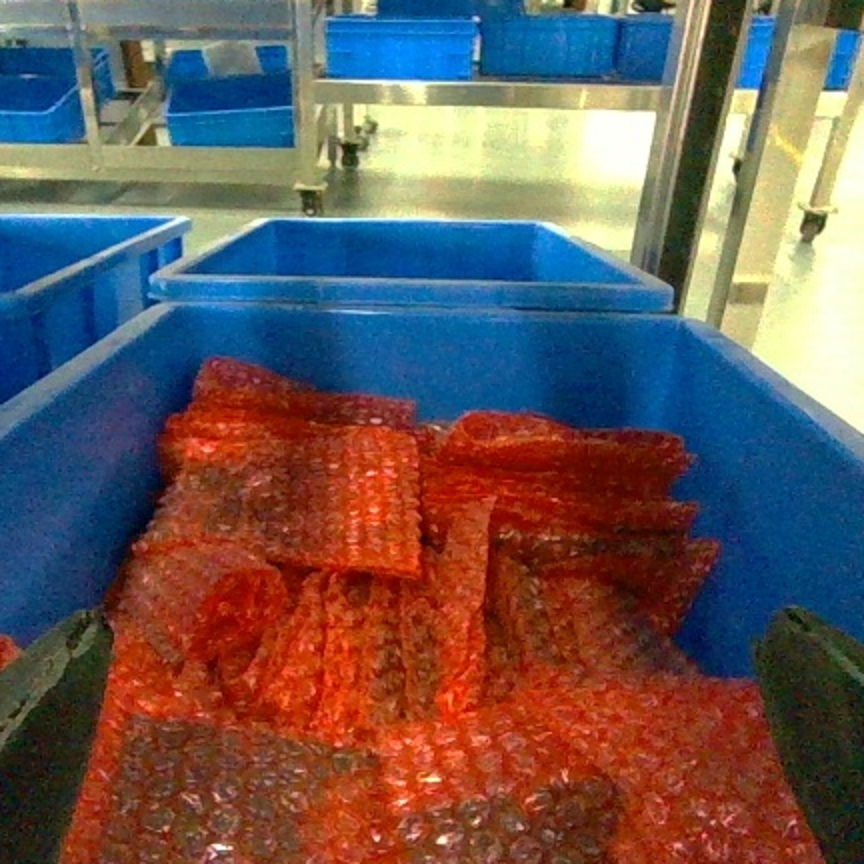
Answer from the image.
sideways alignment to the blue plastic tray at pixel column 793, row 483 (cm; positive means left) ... -17
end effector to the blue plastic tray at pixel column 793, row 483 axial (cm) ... 22
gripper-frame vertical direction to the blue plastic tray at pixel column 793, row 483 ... down
